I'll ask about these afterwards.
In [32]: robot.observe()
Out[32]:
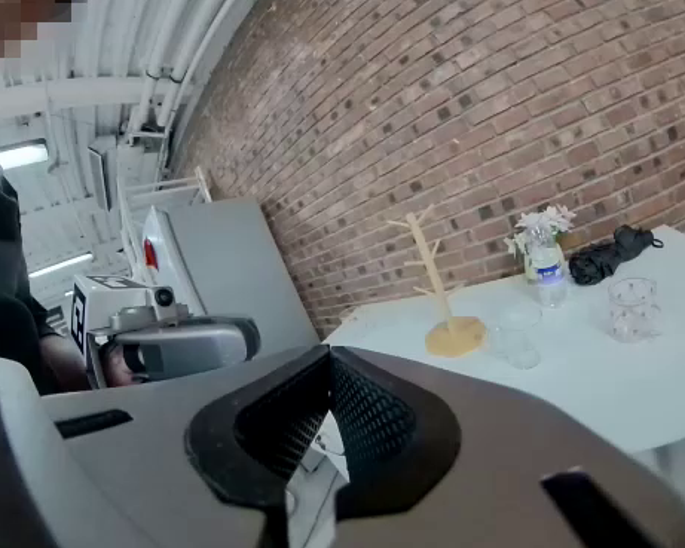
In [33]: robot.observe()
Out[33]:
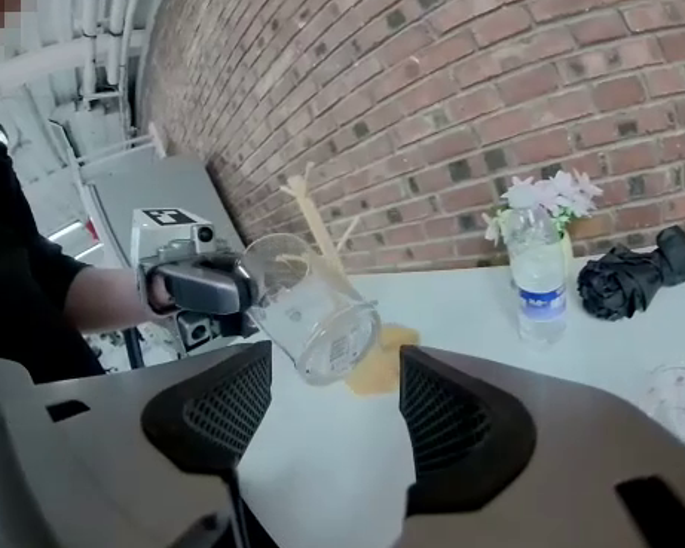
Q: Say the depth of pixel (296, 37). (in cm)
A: 39.2
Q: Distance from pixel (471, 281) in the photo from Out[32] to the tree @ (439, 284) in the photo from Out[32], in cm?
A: 34.3
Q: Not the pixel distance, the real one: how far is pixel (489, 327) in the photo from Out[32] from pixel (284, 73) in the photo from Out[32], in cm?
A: 131.0
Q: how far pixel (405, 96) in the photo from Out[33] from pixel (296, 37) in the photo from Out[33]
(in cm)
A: 36.0
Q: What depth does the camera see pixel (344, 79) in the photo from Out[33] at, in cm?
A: 41.5
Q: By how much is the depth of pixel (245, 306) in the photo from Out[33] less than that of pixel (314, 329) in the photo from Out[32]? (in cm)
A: 114.4
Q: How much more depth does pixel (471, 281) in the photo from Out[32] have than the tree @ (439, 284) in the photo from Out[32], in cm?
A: 24.5
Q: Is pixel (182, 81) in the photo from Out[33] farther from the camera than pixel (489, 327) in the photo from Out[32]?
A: Yes.
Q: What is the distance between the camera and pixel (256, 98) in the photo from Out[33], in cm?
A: 57.9
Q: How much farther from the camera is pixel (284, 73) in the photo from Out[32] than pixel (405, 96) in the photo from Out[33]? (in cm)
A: 42.3
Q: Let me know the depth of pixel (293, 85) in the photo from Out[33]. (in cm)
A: 48.9
